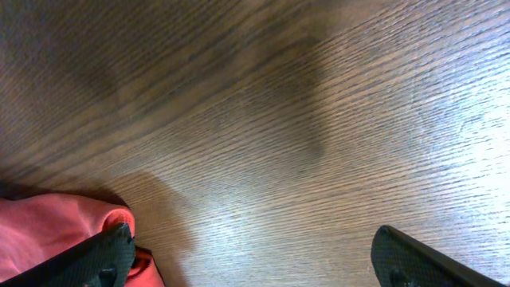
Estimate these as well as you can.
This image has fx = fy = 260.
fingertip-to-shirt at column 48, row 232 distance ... 0.199 metres.
